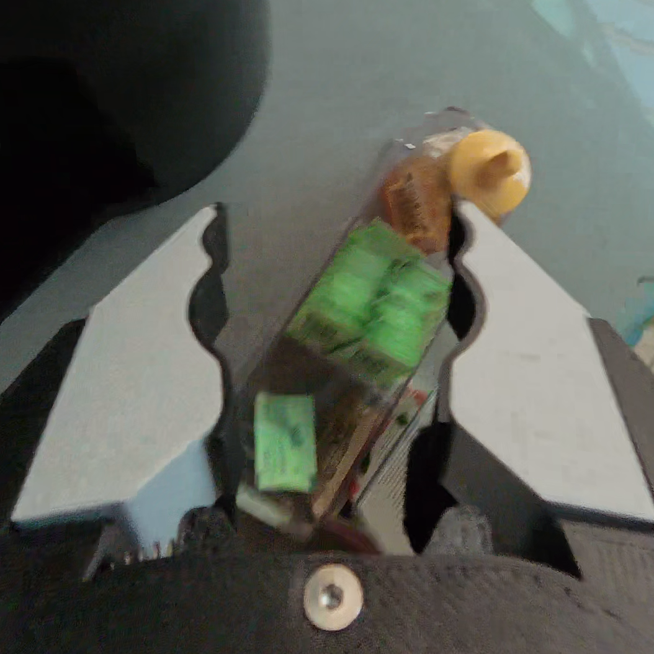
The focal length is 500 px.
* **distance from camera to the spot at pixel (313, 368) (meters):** 0.33
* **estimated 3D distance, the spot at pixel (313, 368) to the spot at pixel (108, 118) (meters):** 0.19
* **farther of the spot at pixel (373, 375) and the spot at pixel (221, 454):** spot at pixel (373, 375)
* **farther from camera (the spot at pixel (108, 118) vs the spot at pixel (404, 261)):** spot at pixel (404, 261)
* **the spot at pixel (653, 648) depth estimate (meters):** 0.05
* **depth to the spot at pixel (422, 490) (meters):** 0.22
